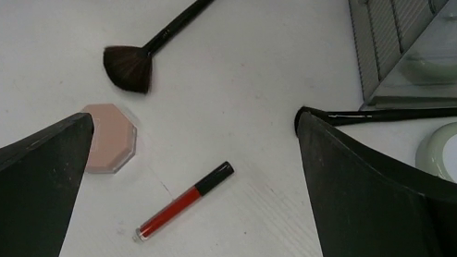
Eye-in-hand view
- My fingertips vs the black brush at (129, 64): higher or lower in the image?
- Lower
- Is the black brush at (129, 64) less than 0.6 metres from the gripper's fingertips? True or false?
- True
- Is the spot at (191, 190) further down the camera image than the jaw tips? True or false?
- True
